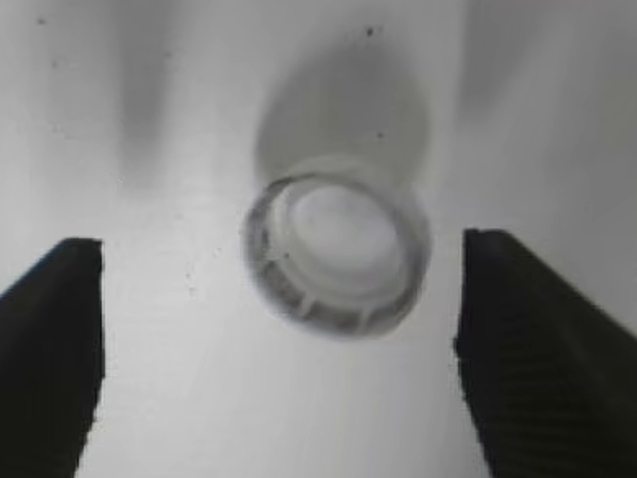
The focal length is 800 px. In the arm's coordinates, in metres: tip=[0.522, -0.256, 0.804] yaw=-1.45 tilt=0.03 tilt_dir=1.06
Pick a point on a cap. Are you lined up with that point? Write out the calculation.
Cap: at (337, 248)
Spot straight below the gripper: (285, 220)
Offset right in the image: about 0.008 m
Offset up in the image: about -0.005 m
Image right, in the arm's axes = (cos(yaw), sin(yaw)) = (cos(-1.45), sin(-1.45)) = (0.121, -0.993)
Image up, in the arm's axes = (-sin(yaw), cos(yaw)) = (0.993, 0.121)
Move = offset right * image right + offset up * image up = 0.008 * (0.121, -0.993) + (-0.005) * (0.993, 0.121) = (-0.004, -0.009) m
Target = tip + move = (0.522, -0.256) + (-0.004, -0.009) = (0.518, -0.265) m
Length of the move = sqrt((-0.004)^2 + (-0.009)^2) = 0.010 m
Lined up (within 0.02 m)? 0.010 < 0.02, so yes
